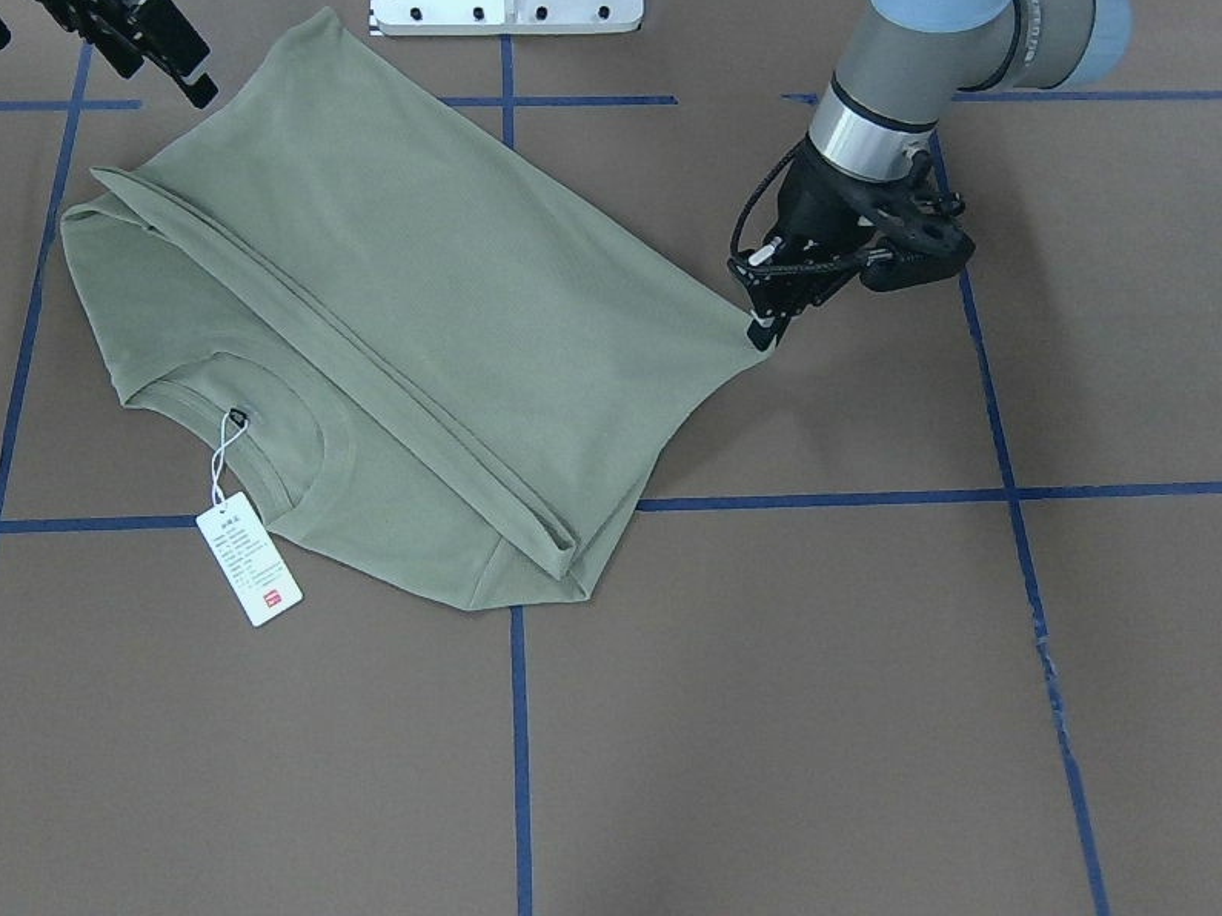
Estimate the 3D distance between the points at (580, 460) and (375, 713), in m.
0.24
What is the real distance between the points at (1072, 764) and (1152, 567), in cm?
17.6
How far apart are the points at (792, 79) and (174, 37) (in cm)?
56.6
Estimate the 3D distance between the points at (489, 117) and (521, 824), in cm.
60.9
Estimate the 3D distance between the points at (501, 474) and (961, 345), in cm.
41.0
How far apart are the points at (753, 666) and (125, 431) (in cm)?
52.4
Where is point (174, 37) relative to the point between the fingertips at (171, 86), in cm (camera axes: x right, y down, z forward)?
4.1, -0.8, -9.8
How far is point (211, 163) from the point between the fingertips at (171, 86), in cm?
11.6
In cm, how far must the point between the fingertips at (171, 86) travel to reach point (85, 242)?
16.8
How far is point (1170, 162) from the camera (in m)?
1.01
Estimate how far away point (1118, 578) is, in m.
0.83
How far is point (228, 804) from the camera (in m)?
0.74
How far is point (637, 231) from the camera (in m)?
0.93
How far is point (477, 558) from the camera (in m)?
0.81
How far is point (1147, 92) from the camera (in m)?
1.04
